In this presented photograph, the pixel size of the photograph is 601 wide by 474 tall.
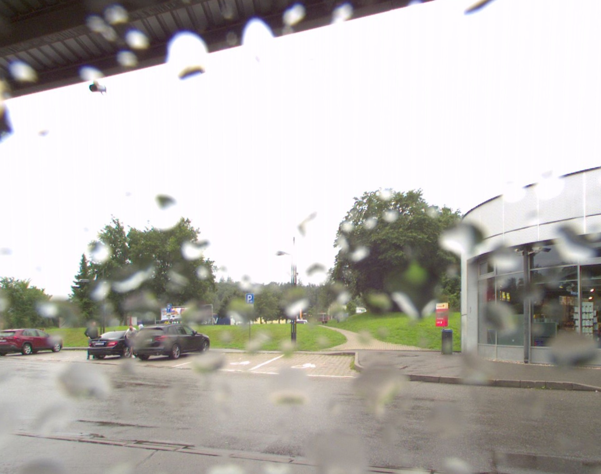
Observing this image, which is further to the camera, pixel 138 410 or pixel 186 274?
pixel 186 274

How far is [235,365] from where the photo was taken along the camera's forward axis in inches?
647

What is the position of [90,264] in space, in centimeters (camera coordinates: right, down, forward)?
(-2515, 340, 5436)

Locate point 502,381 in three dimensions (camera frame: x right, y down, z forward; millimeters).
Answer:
(4550, 3185, 9397)

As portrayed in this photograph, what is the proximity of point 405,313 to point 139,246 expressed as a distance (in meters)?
31.4

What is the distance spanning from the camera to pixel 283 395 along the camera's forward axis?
28.8 feet

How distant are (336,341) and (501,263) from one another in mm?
10377

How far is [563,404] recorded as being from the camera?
7.34m

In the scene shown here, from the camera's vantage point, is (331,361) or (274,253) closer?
(331,361)

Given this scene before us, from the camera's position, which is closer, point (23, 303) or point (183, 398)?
point (183, 398)

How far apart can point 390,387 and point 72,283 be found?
1829 inches

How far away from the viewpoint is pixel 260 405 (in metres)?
7.68

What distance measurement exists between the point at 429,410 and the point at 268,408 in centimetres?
283

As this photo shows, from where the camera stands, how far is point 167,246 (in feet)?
166

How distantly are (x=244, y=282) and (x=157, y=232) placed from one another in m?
32.4

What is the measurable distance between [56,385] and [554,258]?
16.5m

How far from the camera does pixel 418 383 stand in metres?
9.88

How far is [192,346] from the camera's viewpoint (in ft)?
70.3

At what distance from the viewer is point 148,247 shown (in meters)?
53.1

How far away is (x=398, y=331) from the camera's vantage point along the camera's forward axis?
27.2 meters

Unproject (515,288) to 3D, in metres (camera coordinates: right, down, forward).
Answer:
(10.52, 2.49, 21.20)

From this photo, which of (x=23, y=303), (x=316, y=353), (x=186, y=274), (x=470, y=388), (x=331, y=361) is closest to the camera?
(x=470, y=388)

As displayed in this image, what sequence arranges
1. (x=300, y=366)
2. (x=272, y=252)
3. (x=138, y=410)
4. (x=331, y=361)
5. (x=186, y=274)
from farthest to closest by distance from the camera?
(x=186, y=274), (x=272, y=252), (x=331, y=361), (x=300, y=366), (x=138, y=410)
